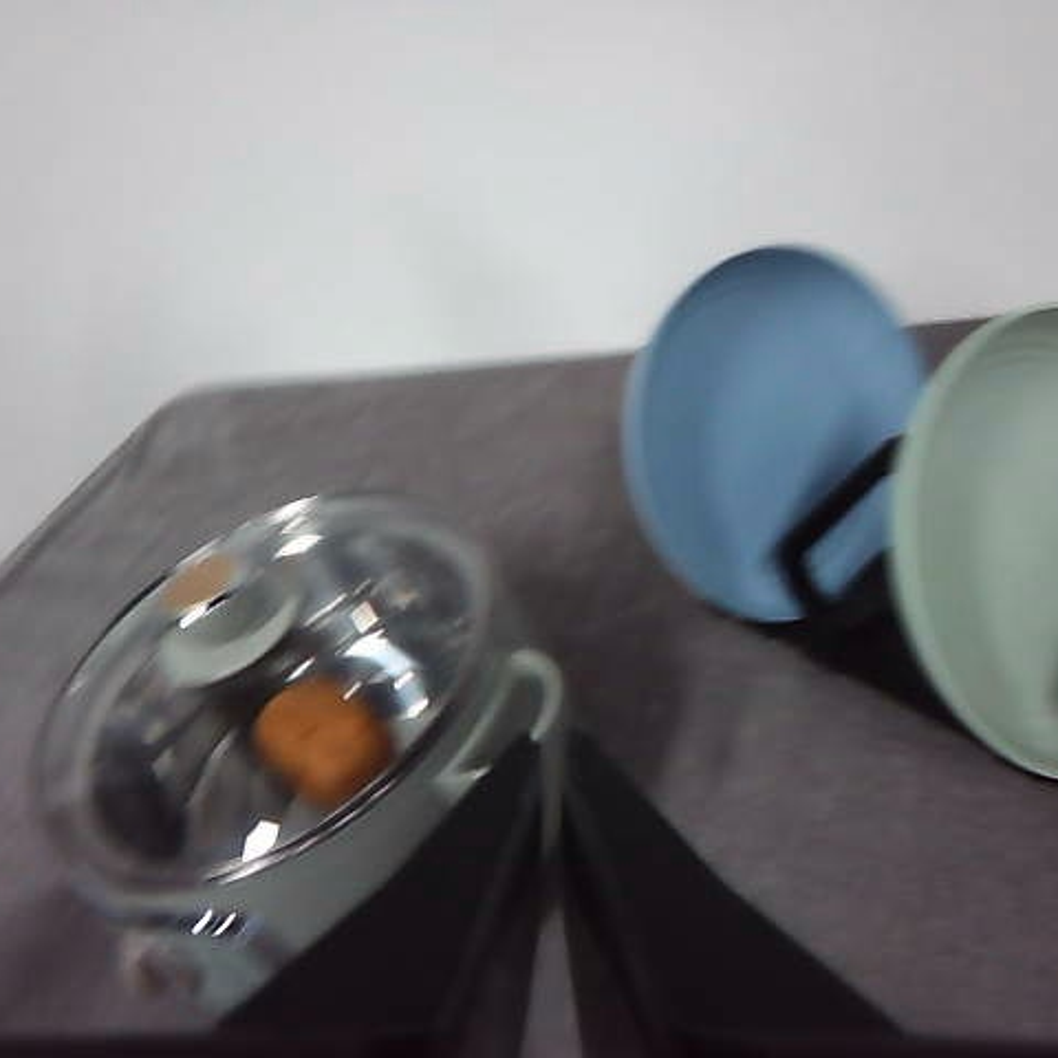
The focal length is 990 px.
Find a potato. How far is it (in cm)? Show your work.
Location: (320, 739)
Edge pixels: (280, 776), (365, 699)
Size in the image = sqrt((365 - 280)^2 + (776 - 699)^2) = 115 px
Real size: about 5.6 cm
Distance from the camera = focal length * real size / size in the image = 990 * 5.6 / 115 = 48.2 cm
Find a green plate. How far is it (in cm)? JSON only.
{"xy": [1048, 532], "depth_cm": 44.7}
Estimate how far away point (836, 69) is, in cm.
65.3
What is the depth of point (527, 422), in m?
0.830
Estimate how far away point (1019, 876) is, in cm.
42.7
